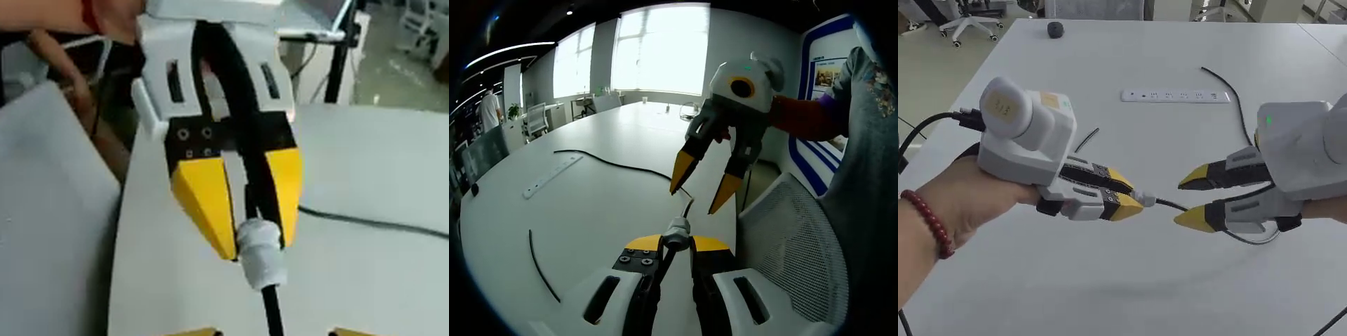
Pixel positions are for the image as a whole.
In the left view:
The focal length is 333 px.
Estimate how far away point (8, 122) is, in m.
0.234
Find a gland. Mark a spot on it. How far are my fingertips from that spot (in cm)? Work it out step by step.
Where the fingertips would meet: at (271, 325), depth ≈ 12.5 cm
Gland: at (263, 244), depth ≈ 14.2 cm
Forward = object depth - fingertip depth = 14.2 - 12.5 = 1.7 cm
Right of the fingertips ≈ -0.3 cm
Down from the fingertips ≈ -3.1 cm
Straight-line distance = sqrt(forward^2 + right^2 + down^2) = sqrt(1.7^2 + (-0.3)^2 + (-3.1)^2) = 3.5 cm
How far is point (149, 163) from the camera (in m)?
0.439
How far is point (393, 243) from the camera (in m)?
0.377
